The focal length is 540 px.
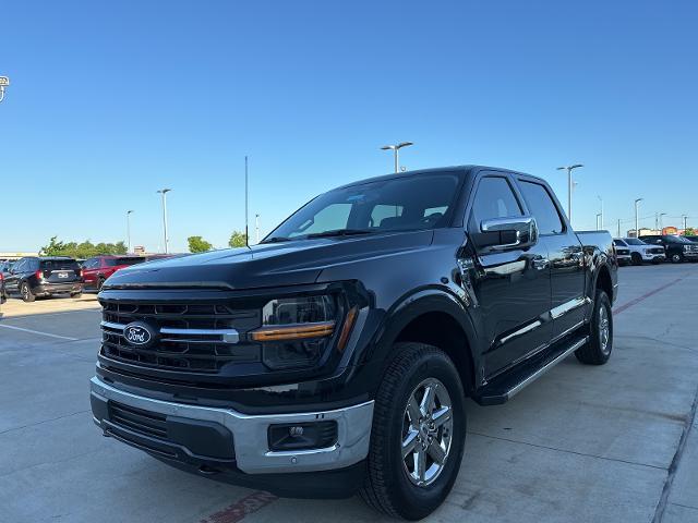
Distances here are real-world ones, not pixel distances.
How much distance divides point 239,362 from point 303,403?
34cm

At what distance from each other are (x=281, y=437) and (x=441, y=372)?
95cm

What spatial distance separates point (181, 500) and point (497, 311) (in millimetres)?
2217

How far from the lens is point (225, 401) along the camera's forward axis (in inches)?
92.4

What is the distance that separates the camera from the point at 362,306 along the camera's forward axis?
2.46m

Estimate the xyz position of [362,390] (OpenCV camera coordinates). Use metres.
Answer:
(0.06, 0.57, 2.40)

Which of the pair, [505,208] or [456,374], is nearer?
[456,374]

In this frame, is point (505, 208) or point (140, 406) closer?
point (140, 406)

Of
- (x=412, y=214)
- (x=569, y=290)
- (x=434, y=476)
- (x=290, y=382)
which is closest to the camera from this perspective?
(x=290, y=382)

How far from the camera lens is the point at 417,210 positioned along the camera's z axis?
367 cm

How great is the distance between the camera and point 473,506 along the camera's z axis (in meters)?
2.89

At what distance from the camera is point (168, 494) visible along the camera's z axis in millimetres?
3182

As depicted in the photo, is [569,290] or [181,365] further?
[569,290]

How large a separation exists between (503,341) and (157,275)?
7.29ft

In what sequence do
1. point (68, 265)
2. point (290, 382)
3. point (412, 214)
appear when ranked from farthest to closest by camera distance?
point (68, 265), point (412, 214), point (290, 382)

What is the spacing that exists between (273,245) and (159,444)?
4.37ft

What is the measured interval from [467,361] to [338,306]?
1.18 meters

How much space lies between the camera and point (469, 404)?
4688 millimetres

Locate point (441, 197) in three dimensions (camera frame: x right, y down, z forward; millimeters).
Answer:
(618, -428, 3648)

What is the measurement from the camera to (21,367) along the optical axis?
7078 mm

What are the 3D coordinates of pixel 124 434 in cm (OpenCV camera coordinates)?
(-114, 88, 276)

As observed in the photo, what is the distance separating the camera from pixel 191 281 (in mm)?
2510

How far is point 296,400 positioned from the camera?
2.31 meters
